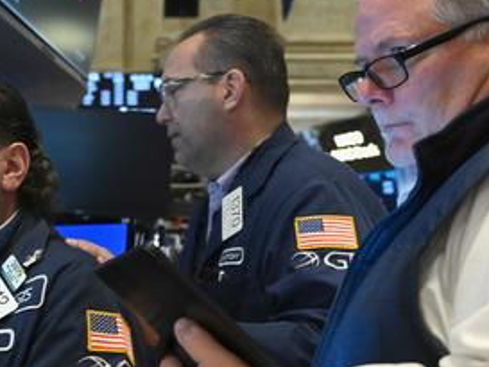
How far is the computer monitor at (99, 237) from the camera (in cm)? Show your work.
Edge pixels: (59, 233), (129, 232)
True size ≈ 29.8 cm
Apparent size = √((129 − 59)² + (233 − 232)²) = 70 px
Focal length ≈ 1000 px
Distance from the camera = focal length × true size ÷ apparent size = 1000 × 29.8 ÷ 70 = 425.7 cm
